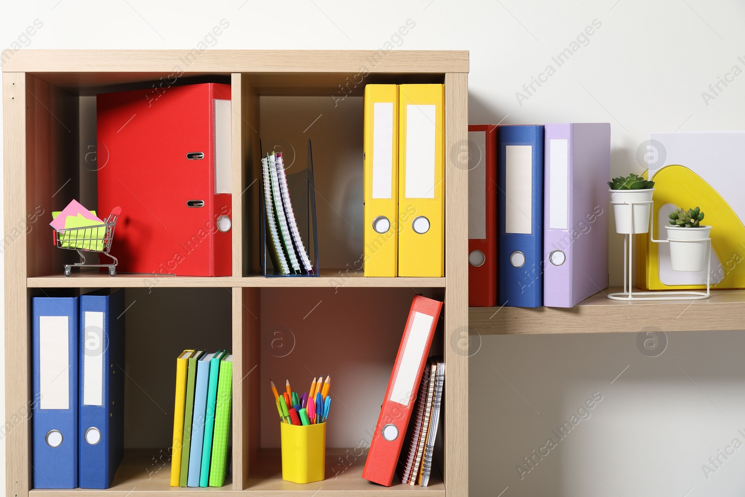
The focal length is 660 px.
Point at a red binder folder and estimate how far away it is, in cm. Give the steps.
Position in the image: (167, 177)
Opposite edges: (159, 89), (179, 274)
Span in the image = sqrt((179 - 159)^2 + (274 - 89)^2) = 186 px
True span ≈ 31.0 cm
Depth = focal length * true span / span in the image = 660 * 31.0 / 186 = 110.0 cm
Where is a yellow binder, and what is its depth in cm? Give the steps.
Position in the image: (421, 180)
Opposite edges: (421, 84), (421, 275)
Span in the image = 275 - 84 = 191 px
True span ≈ 31.1 cm
Depth = focal length * true span / span in the image = 660 * 31.1 / 191 = 107.5 cm
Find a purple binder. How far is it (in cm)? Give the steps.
Position in the image: (576, 212)
Opposite edges: (572, 306), (579, 123)
Span in the image = sqrt((579 - 572)^2 + (306 - 123)^2) = 183 px
True span ≈ 32.2 cm
Depth = focal length * true span / span in the image = 660 * 32.2 / 183 = 116.1 cm
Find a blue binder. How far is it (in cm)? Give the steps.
Position in the image: (100, 387)
Opposite edges: (99, 488), (104, 290)
Span in the image = sqrt((104 - 99)^2 + (488 - 290)^2) = 198 px
True span ≈ 32.7 cm
Depth = focal length * true span / span in the image = 660 * 32.7 / 198 = 109.0 cm
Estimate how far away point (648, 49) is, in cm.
137.1
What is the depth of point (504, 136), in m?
1.146
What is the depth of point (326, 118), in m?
1.323
